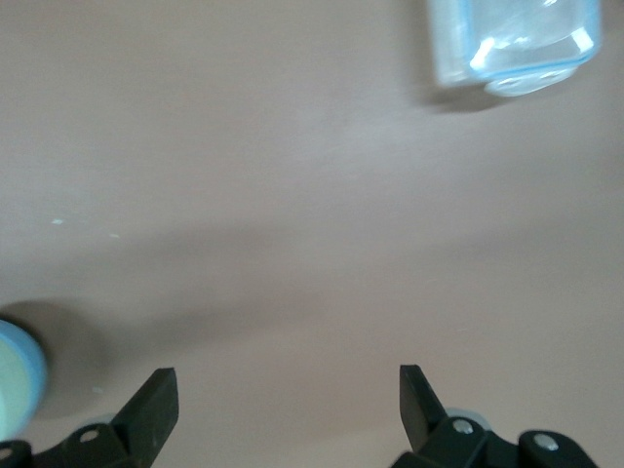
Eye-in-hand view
[request] If you stretched a string from the spot at pixel [144, 425] straight to the spot at pixel [446, 84], how long would it be?
[reply] 41.1cm
[request] What's the depth to the spot at pixel [144, 425]?
[reply] 12.1cm
[request] The spot at pixel [517, 102] is how far from the spot at pixel [178, 367]?
[reply] 48.5cm
[request] Give an estimate of the distance between the spot at pixel [480, 104] and the spot at pixel [420, 342].
[reply] 28.1cm
[request] Work out how far the spot at pixel [73, 323] is from the camera's viewpoint.
[reply] 40.7cm
[request] What's the depth of the spot at pixel [178, 367] in this frame?
[reply] 42.4cm
[request] How far off is the spot at pixel [446, 84] from whoever took this picture?
[reply] 40.4cm
